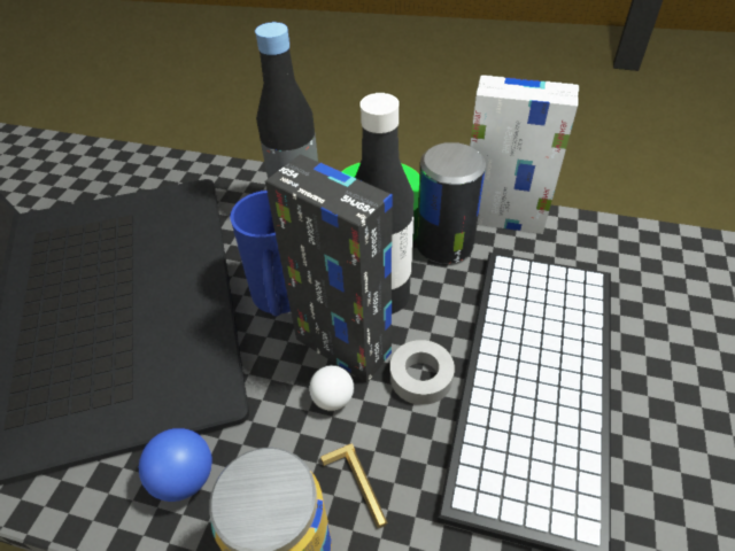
Tell me the distance from the viewpoint to the spot at pixel (22, 292).
Answer: approx. 62.9 centimeters
Compute the depth of the jar near (269, 504) in camera coordinates.
Answer: approx. 37.2 centimeters
Which one is more distant from the lens: the laptop near (114, 327) or the spot at pixel (109, 178)?
Answer: the spot at pixel (109, 178)
Not the pixel distance, the real one: how far is the jar near (269, 504) from the laptop near (114, 327)?
Answer: approx. 30.9 centimeters
